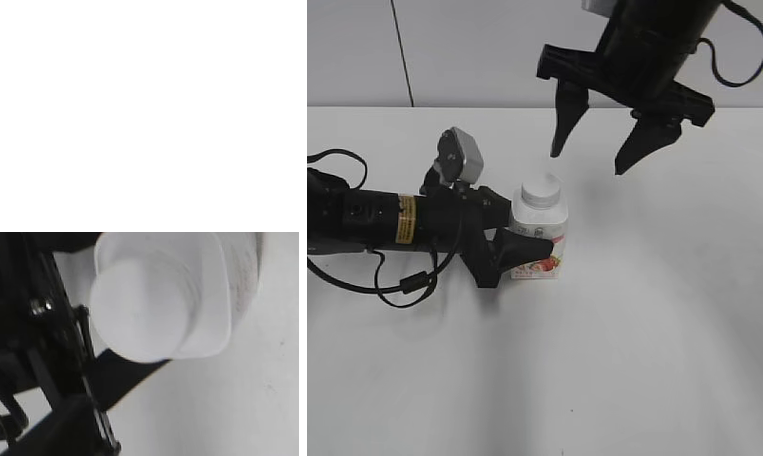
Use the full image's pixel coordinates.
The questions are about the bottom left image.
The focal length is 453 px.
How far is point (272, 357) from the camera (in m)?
0.282
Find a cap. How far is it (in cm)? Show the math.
Pixel: (141, 312)
Edges: (132, 258), (158, 360)
Size in pixels = sqrt((158 - 132)^2 + (360 - 258)^2) = 105 px
Physical size ≈ 3.8 cm
Depth = focal length * physical size / size in pixels = 453 * 3.8 / 105 = 16.4 cm
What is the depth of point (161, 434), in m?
0.330
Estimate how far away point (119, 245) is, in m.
0.181
